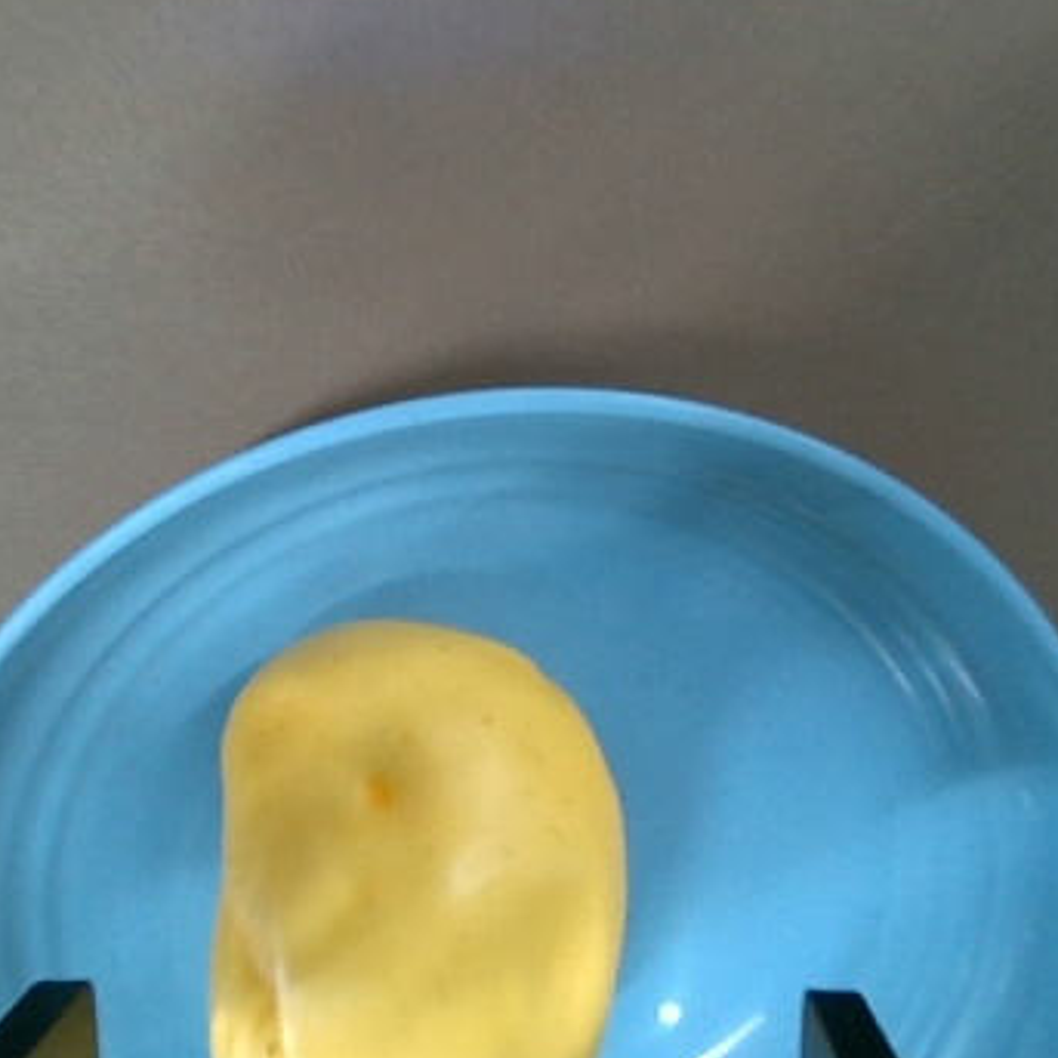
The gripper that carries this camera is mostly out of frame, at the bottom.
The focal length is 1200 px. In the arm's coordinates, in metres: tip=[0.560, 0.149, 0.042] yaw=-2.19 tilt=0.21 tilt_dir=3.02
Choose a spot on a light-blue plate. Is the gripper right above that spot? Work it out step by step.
Light-blue plate: at (849, 726)
Going straight down, the gripper lands at: (459, 1013)
Offset right in the image ~ 0.070 m
Offset up in the image ~ 0.021 m
Image right, in the arm's axes = (cos(yaw), sin(yaw)) = (cos(-2.19), sin(-2.19)) = (-0.580, -0.814)
Image up, in the arm's axes = (-sin(yaw), cos(yaw)) = (0.814, -0.580)
Move = offset right * image right + offset up * image up = 0.070 * (-0.580, -0.814) + 0.021 * (0.814, -0.580) = (-0.024, -0.069) m
New position = tip + move = (0.560, 0.149) + (-0.024, -0.069) = (0.536, 0.080) m
Distance to move = sqrt((-0.024)**2 + (-0.069)**2) = 0.073 m
Lined up (within 0.02 m)? 0.073 >= 0.02, so no
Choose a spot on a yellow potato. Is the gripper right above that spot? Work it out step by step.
Yellow potato: at (424, 849)
Going straight down, the gripper lands at: (459, 1013)
Offset right in the image ~ -0.004 m
Offset up in the image ~ 0.023 m
Image right, in the arm's axes = (cos(yaw), sin(yaw)) = (cos(-2.19), sin(-2.19)) = (-0.580, -0.814)
Image up, in the arm's axes = (-sin(yaw), cos(yaw)) = (0.814, -0.580)
Move = offset right * image right + offset up * image up = -0.004 * (-0.580, -0.814) + 0.023 * (0.814, -0.580) = (0.021, -0.010) m
New position = tip + move = (0.560, 0.149) + (0.021, -0.010) = (0.581, 0.139) m
Distance to move = sqrt(0.021**2 + (-0.010)**2) = 0.023 m
Lined up (within 0.02 m)? 0.023 >= 0.02, so no
